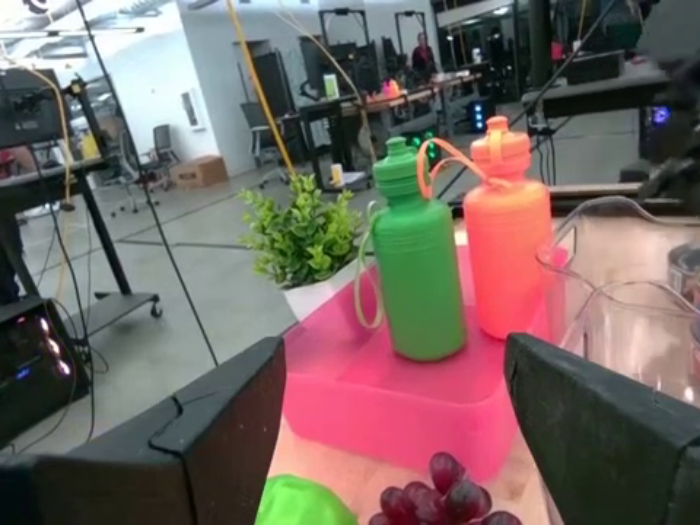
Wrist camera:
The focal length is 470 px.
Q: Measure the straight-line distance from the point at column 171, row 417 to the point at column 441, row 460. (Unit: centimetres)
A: Close to 22.4 cm.
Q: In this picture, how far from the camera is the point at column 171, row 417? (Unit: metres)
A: 0.067 m from the camera.
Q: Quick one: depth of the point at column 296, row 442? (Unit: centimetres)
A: The point at column 296, row 442 sits about 36.5 cm away.
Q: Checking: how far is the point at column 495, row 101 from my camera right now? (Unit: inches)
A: Roughly 191.2 in from the viewpoint.
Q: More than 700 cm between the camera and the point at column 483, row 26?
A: No
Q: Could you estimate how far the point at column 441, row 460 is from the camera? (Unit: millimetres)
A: It's roughly 259 mm from the lens.
